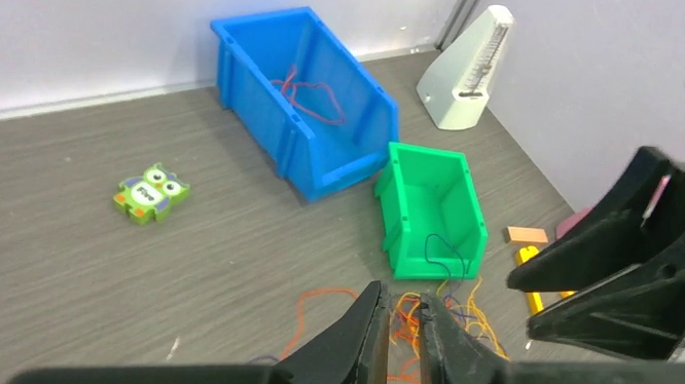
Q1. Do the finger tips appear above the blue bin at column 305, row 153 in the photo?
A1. No.

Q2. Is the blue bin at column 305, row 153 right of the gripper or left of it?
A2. Left.

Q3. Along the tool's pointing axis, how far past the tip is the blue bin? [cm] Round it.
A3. 34cm.

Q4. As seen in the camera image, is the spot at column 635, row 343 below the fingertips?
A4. Yes.

